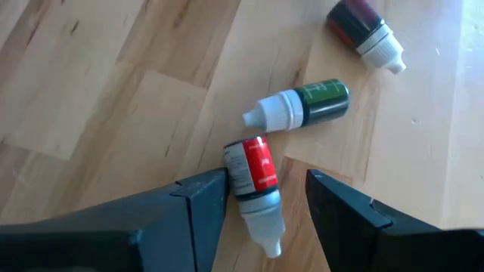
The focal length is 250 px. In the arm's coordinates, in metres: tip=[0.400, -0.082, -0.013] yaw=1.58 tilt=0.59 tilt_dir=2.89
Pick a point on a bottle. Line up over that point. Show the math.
Bottle: at (303, 106)
Going straight down, the gripper lands at: (270, 178)
Offset right in the picture ≈ 0.008 m
Offset up in the picture ≈ 0.027 m
Picture right, in the arm's axes = (cos(yaw), sin(yaw)) = (cos(1.58), sin(1.58)) = (-0.009, 1.000)
Picture up, in the arm's axes = (-sin(yaw), cos(yaw)) = (-1.000, -0.009)
Move = offset right · picture right + offset up · picture up = 0.008 · (-0.009, 1.000) + 0.027 · (-1.000, -0.009) = (-0.027, 0.008) m
Target = tip + move = (0.400, -0.082) + (-0.027, 0.008) = (0.373, -0.074) m
Length of the move = √((-0.027)² + 0.008²) = 0.028 m
Lined up to begin with (within 0.02 m)? 0.028 ≥ 0.02, so no
